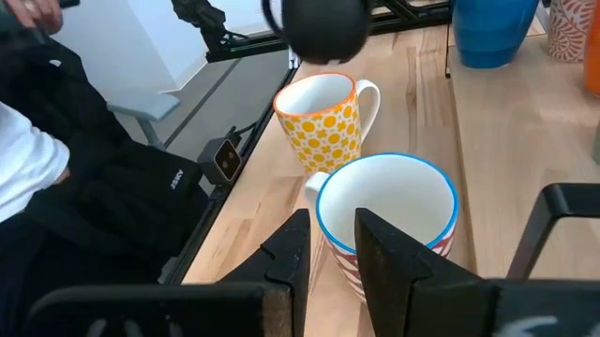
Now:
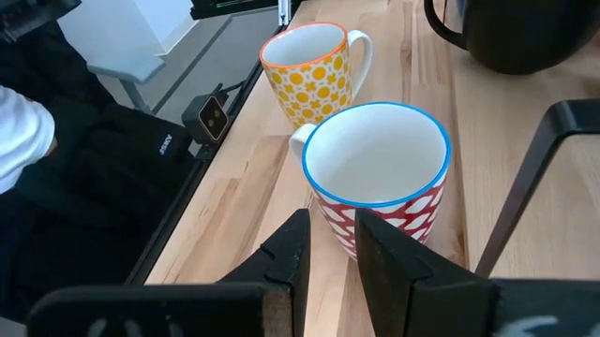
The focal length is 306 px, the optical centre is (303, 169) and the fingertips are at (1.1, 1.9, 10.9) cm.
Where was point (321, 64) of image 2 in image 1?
[331, 113]
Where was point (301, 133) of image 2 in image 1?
[314, 181]
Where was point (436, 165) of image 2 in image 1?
[444, 217]
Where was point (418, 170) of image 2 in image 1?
[428, 221]
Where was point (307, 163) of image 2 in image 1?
[321, 212]
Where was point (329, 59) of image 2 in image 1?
[339, 108]
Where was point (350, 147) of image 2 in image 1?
[361, 196]
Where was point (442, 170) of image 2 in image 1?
[451, 222]
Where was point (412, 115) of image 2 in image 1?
[419, 166]
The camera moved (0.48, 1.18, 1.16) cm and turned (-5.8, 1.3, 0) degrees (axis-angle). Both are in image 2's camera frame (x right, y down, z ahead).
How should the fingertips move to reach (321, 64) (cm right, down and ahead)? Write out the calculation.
Match in image 1: (331, 113)
Lens distortion: small, but there's too little parallax to triangulate reliably
Depth by eye ≈ 26.4 cm
Right of the camera ≈ 1.5 cm
Down from the camera ≈ -9.2 cm
From the fingertips = (right, down, depth) - fingertips = (1.5, -9.2, 26.4) - (1.1, 1.9, 10.9) = (0.4, -11.1, 15.5) cm
Would the fingertips close on that exact spot? no
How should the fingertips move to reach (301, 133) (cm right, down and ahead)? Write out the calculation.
Match in image 1: (314, 181)
Lens distortion: small
Corrected for the turn = (314, 181) rotated by (5.8, -1.3, 0) degrees = (307, 150)
Shift in y = 150 - 133 = 17 px
Pixels from centre = 150 - 169 = -19 px
Depth = (focal length × move down - pixels from centre × move ahead) / shift = (306 × 1.18 - (-19) × 1.16) / 17 = (361.08 - (-22.04)) / 17 = 383.12 / 17 = 22.5 cm
Right of the camera = (x - centre x) × depth / focal length = (301 - 303) × 22.5 / 306 = -0.1 cm
Down from the camera = (y - centre y) × depth / focal length = (133 - 169) × 22.5 / 306 = -2.6 cm
From the fingertips = (right, down, depth) - fingertips = (-0.1, -2.6, 22.5) - (1.1, 1.9, 10.9) = (-1.2, -4.5, 11.6) cm
Would the fingertips close on that exact spot? no
